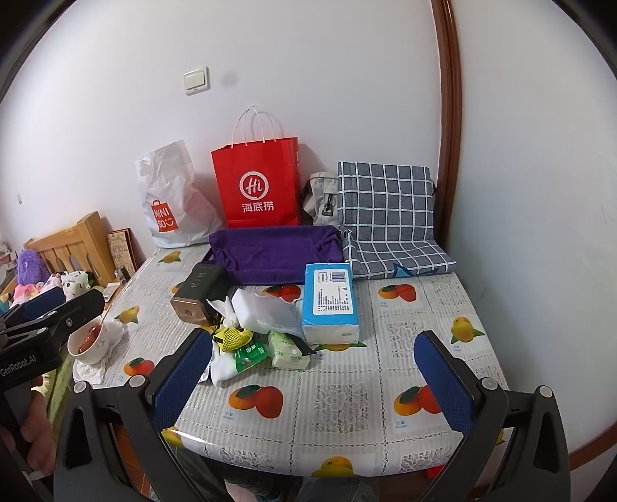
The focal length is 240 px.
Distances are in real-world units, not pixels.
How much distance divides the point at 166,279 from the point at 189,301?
0.227 m

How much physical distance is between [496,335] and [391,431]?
1.424 ft

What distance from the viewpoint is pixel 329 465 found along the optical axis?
0.222 meters

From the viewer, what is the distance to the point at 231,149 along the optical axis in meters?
0.568

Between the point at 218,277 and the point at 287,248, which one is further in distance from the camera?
the point at 287,248

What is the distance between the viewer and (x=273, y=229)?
66.8cm

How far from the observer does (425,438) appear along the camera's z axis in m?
0.233

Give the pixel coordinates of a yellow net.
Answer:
(231, 337)

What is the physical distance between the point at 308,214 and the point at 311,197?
0.049 metres

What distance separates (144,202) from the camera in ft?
1.927

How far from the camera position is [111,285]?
80.9 centimetres

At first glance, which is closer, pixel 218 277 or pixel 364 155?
pixel 218 277

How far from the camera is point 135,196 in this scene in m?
0.746

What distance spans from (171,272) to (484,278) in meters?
0.879

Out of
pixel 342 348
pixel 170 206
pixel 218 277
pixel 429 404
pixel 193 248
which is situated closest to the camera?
pixel 429 404

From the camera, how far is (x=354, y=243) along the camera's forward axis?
0.587m

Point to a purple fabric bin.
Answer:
(276, 253)

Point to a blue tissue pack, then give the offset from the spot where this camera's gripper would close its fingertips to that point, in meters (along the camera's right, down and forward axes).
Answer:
(331,301), offset (0.028, 0.028, 0.262)

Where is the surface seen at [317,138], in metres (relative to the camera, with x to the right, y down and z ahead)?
(0.011, -0.383, 0.662)

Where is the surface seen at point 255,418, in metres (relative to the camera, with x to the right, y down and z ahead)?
(-0.084, 0.222, 0.281)
